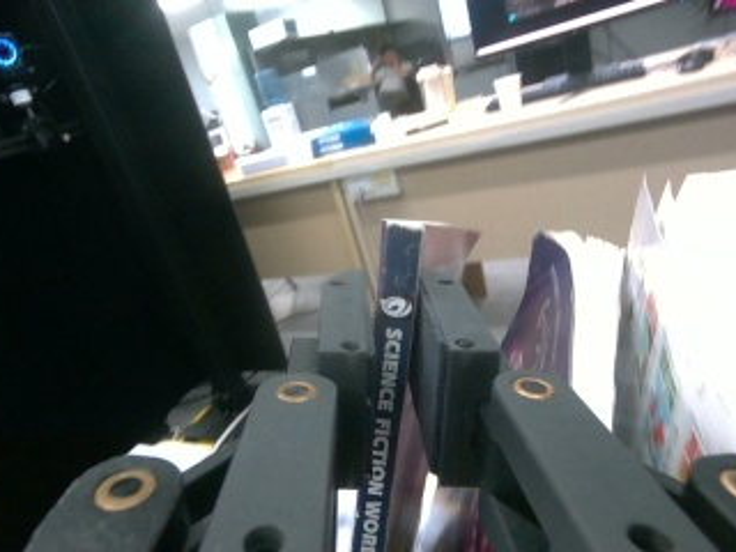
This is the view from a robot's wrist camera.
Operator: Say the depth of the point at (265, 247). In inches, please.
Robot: 71.6
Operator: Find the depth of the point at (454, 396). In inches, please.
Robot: 3.1
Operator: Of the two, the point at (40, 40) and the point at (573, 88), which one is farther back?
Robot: point at (573, 88)
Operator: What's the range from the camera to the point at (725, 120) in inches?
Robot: 45.6
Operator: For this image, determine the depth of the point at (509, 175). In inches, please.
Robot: 54.4
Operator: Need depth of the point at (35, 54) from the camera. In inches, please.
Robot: 45.9
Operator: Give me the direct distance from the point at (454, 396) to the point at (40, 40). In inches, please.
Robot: 59.8
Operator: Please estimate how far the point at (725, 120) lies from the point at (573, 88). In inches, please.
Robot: 15.9
